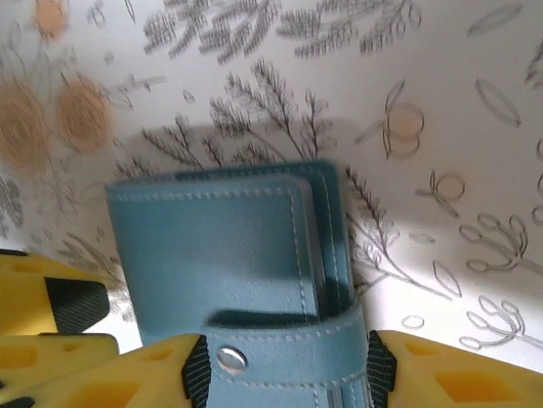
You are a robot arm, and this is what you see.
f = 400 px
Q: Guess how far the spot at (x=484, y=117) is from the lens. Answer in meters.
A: Approx. 0.094 m.
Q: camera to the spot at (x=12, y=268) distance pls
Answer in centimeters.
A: Approx. 15.3 cm.
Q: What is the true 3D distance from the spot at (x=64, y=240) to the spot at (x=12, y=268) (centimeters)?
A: Approx. 2.8 cm.
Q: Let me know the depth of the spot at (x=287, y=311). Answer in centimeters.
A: Approx. 11.0 cm.
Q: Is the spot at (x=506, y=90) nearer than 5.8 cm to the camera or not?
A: Nope.
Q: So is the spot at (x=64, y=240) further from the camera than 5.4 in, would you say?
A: Yep.
